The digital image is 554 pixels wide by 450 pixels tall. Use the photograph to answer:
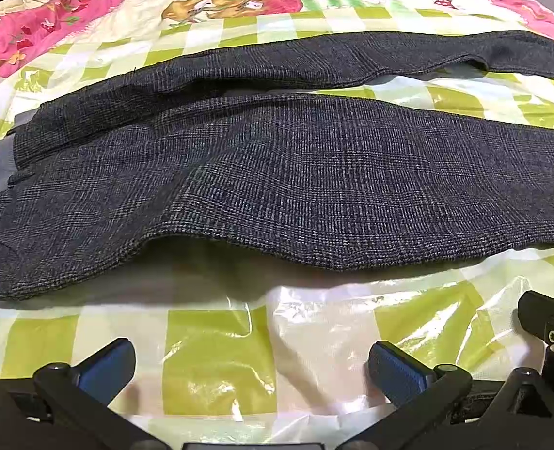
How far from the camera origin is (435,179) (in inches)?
10.10

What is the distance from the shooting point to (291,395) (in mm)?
154

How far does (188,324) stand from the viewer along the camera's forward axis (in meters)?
0.185

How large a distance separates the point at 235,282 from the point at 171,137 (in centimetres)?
15.5

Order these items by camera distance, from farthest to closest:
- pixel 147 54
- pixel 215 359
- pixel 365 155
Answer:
pixel 147 54, pixel 365 155, pixel 215 359

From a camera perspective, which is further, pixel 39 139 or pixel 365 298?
pixel 39 139

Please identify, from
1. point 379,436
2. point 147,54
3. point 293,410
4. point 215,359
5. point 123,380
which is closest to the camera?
point 379,436

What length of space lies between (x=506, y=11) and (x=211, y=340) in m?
0.991

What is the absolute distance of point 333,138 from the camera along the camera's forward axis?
0.935 feet

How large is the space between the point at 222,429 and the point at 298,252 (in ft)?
0.317

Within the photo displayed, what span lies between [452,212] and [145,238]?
191 millimetres

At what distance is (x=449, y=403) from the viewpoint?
74mm

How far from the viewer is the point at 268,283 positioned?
0.647 feet

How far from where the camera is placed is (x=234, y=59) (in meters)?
0.337

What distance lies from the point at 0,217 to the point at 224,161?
22.2cm

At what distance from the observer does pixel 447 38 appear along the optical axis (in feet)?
1.391

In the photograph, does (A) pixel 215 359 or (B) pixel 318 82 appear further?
(B) pixel 318 82

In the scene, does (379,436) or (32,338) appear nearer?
(379,436)

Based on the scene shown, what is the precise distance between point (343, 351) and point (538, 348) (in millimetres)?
108

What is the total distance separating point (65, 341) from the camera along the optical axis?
0.177 m

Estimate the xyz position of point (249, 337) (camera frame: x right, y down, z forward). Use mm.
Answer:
(-14, 58, 179)

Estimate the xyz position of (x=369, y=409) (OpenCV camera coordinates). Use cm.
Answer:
(4.3, 8.2, 14.5)

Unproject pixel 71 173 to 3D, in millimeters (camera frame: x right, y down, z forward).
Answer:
(-179, -49, 279)
